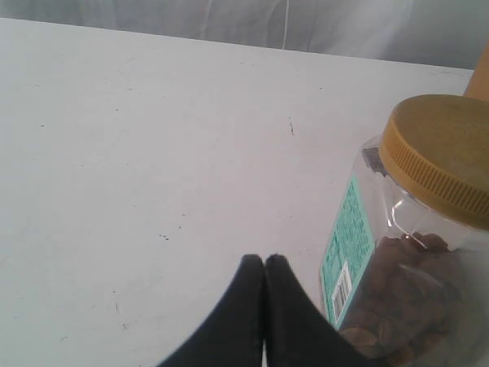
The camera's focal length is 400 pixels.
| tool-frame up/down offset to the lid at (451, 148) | 20 mm up |
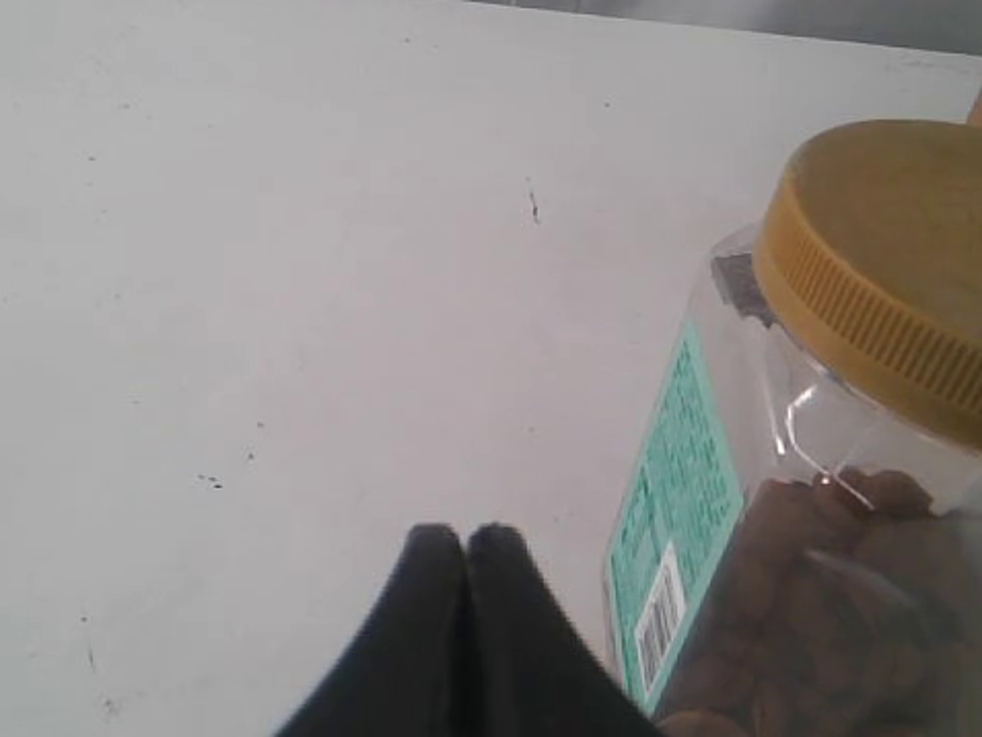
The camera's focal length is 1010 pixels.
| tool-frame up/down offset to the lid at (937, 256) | 20 mm up |
